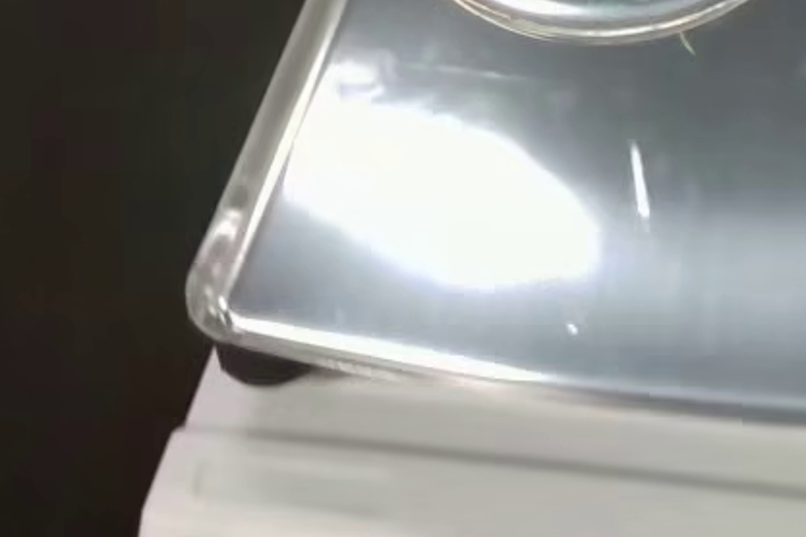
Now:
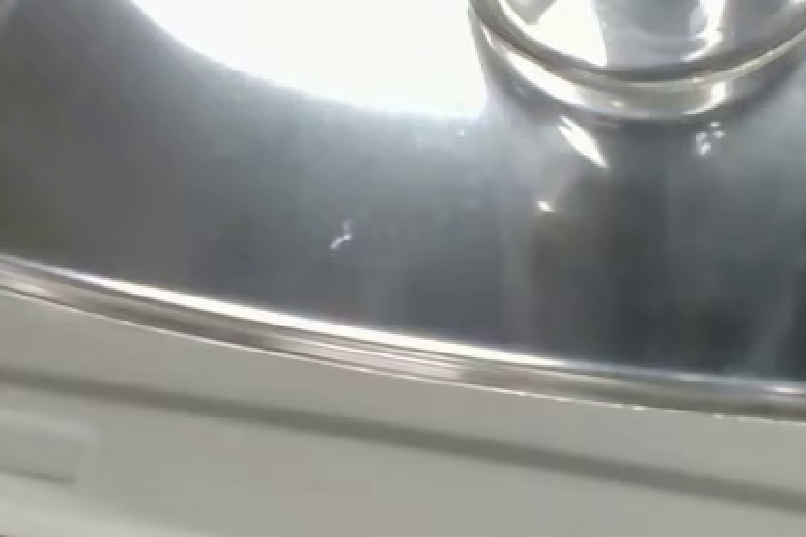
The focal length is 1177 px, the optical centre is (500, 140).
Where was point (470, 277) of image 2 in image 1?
[668, 344]
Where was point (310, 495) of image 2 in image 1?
[560, 509]
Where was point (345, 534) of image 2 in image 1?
[591, 535]
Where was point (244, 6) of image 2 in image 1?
[464, 155]
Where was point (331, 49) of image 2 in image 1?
[536, 184]
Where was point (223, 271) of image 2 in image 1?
[484, 346]
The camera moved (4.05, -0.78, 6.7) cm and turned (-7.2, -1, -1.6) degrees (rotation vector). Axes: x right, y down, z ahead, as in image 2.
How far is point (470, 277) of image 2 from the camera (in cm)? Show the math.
Match in image 1: (668, 344)
Lens distortion: small
Corrected for the turn = (668, 344) rotated by (7.2, 1, 1.6) degrees = (683, 199)
Parallax in x = 683 - 470 = 213 px
Pixels from centre = 683 - 500 = 183 px
Depth = (focal length · move right - pixels from centre · move ahead) / parallax = (1177 · 4.05 - 183 · 6.7) / 213 = (4766.85 - 1226.1) / 213 = 3540.75 / 213 = 16.6 cm
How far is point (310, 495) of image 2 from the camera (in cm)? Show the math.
Match in image 1: (560, 509)
Lens distortion: small
Corrected for the turn = (560, 509) rotated by (7.2, 1, 1.6) degrees = (570, 354)
Parallax in x = 570 - 310 = 260 px
Pixels from centre = 570 - 500 = 70 px
Depth = (focal length · move right - pixels from centre · move ahead) / parallax = (1177 · 4.05 - 70 · 6.7) / 260 = (4766.85 - 469) / 260 = 4297.85 / 260 = 16.5 cm
